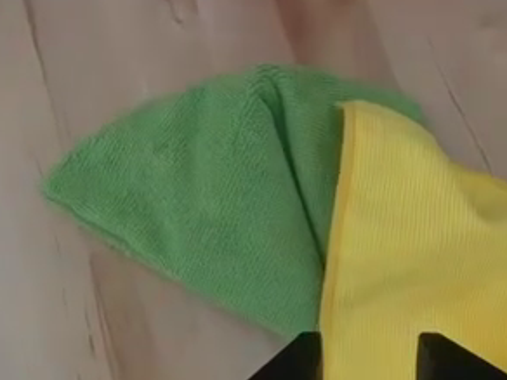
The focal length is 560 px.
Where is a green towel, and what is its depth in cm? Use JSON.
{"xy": [204, 193], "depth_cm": 26.9}
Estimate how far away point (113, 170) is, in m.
0.272
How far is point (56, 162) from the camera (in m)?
0.301
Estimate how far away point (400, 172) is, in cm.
24.9
